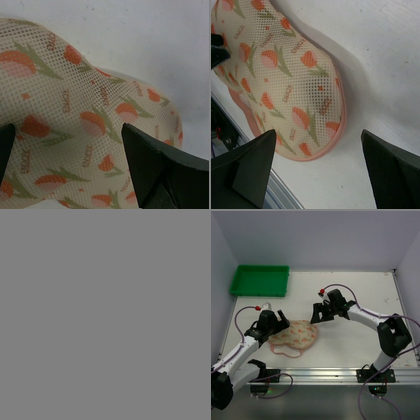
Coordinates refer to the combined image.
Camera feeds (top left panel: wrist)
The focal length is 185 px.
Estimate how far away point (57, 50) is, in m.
0.161
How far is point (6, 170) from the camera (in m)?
0.146
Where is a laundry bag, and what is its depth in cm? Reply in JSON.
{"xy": [58, 91], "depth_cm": 15.6}
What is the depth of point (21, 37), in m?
0.149
